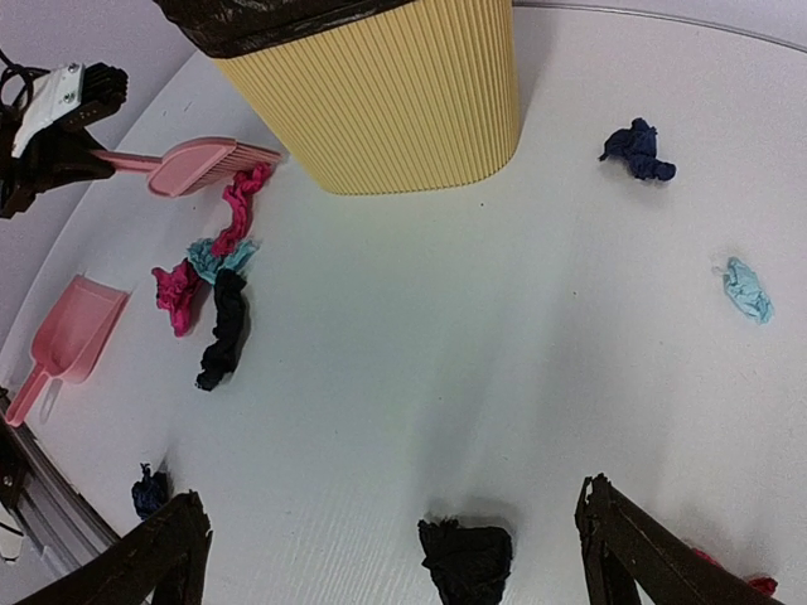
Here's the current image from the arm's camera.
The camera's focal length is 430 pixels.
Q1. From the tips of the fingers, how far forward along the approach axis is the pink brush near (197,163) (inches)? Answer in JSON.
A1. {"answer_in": 12.6}

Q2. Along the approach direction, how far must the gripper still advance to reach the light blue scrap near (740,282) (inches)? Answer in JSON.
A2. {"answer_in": 5.4}

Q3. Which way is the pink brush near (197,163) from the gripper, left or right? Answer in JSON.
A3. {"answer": "left"}

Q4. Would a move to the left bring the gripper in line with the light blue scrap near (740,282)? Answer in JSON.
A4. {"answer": false}

